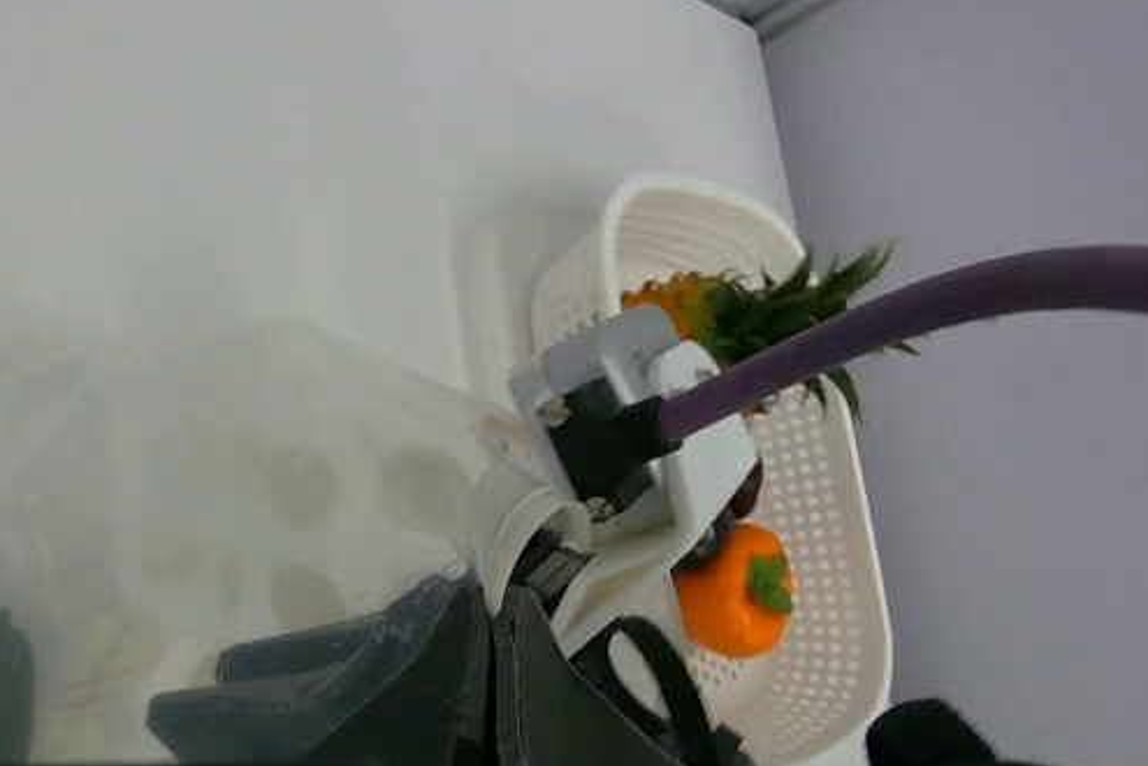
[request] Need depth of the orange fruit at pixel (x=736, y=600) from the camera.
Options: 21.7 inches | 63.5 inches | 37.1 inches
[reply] 21.7 inches
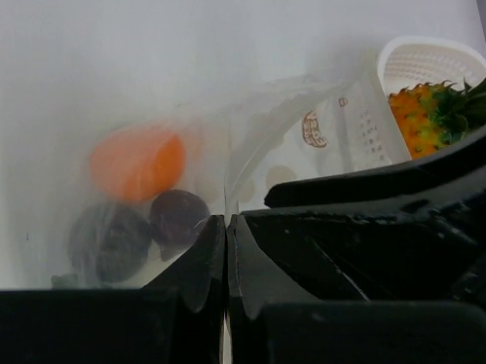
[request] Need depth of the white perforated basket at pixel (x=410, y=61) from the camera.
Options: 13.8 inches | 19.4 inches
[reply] 19.4 inches
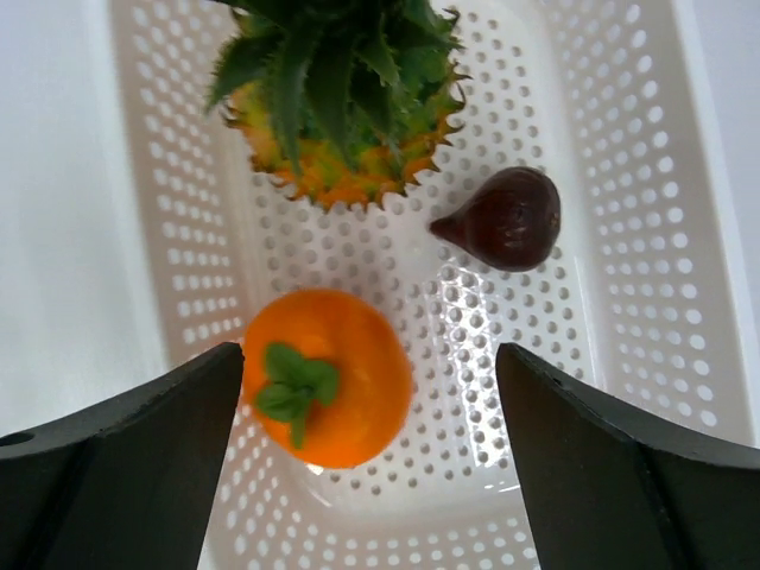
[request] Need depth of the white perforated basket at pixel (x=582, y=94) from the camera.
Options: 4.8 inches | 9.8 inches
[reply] 9.8 inches
